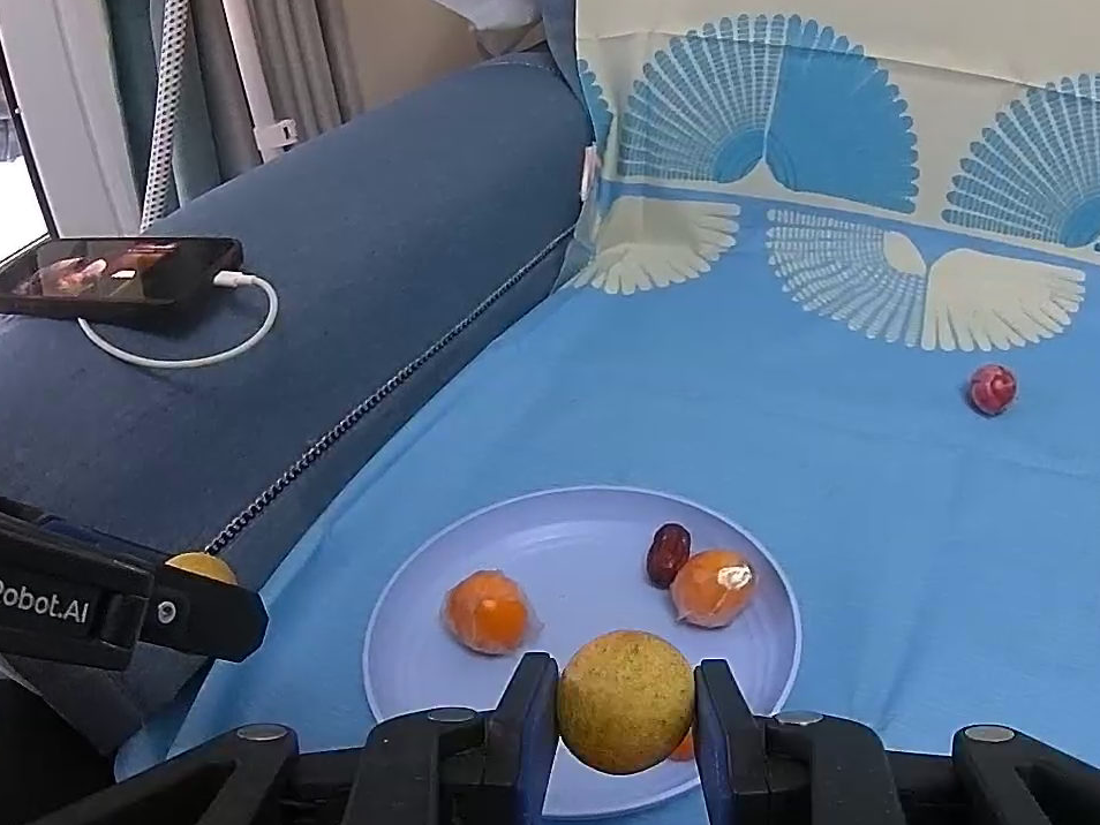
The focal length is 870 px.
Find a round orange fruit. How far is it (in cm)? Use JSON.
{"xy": [490, 617], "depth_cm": 37.6}
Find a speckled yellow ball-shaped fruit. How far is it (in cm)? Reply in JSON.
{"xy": [624, 689], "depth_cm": 12.6}
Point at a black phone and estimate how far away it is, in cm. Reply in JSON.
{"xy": [137, 284], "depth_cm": 38.6}
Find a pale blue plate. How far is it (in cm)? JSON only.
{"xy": [573, 549], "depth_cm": 44.3}
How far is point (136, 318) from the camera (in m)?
0.38
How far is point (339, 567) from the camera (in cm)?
44.1
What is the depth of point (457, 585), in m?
0.39
